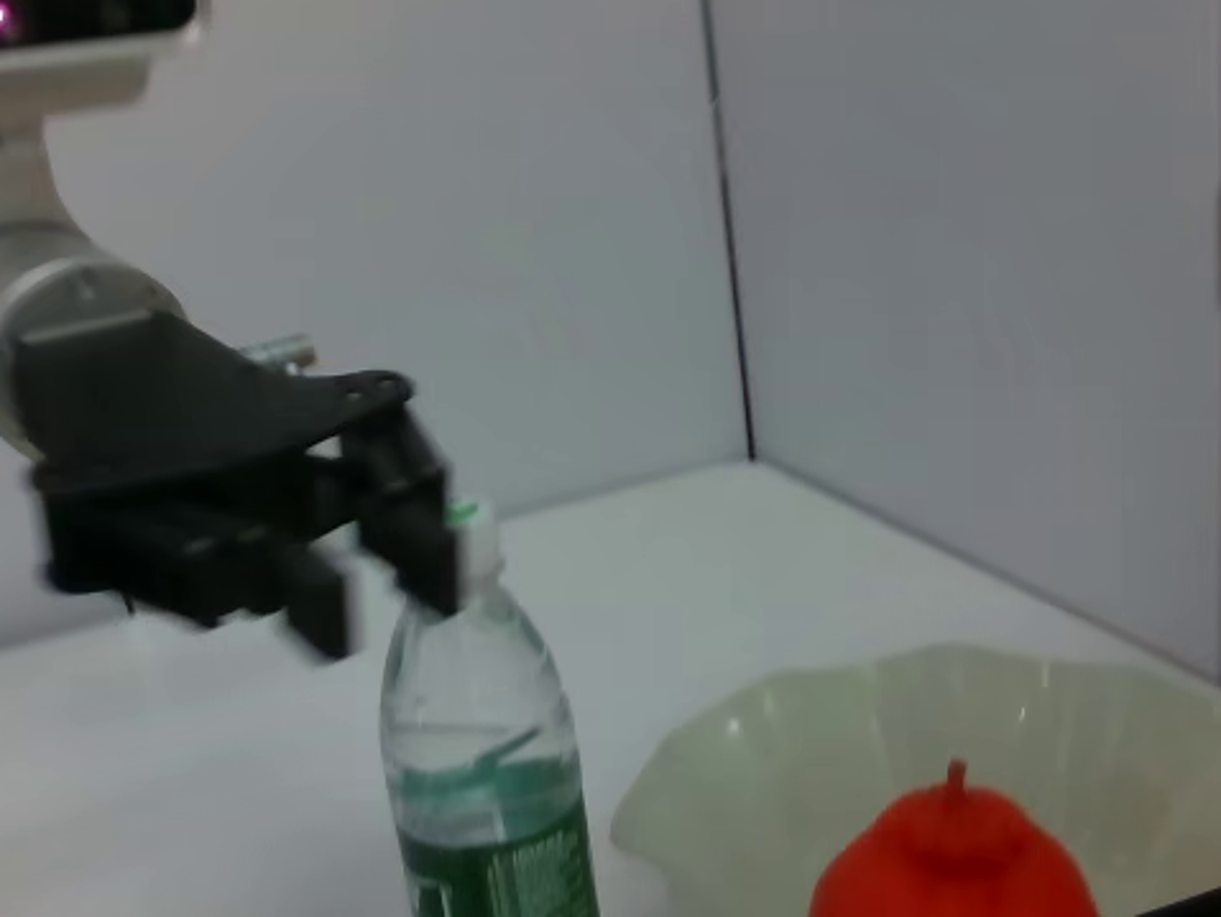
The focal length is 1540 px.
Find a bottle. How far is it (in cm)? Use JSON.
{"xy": [481, 757], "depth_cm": 45.1}
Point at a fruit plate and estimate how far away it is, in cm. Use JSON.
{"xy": [1173, 795], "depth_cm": 52.3}
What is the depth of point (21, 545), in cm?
86.1
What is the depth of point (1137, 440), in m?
0.65
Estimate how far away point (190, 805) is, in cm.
66.5
